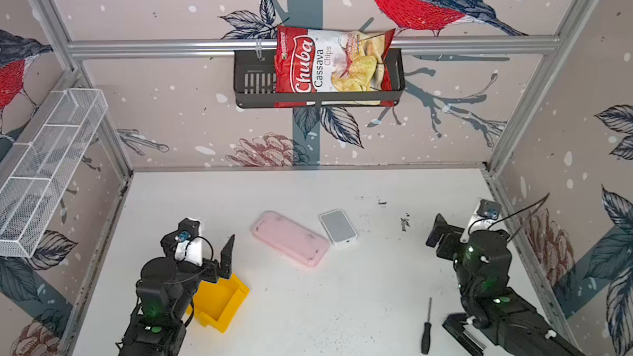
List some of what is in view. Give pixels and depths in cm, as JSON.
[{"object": "small grey white box", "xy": [338, 228], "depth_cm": 106.2}]
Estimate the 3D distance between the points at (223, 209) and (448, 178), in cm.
70.9
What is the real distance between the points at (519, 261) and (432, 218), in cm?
24.3
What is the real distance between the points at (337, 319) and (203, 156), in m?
0.671
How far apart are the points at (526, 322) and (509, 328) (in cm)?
2.7
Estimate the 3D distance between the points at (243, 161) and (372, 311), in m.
0.623
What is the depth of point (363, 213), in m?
1.122
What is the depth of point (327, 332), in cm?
89.6
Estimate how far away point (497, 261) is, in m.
0.610
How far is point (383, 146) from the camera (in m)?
1.226
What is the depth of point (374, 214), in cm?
111.6
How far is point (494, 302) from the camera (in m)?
0.626
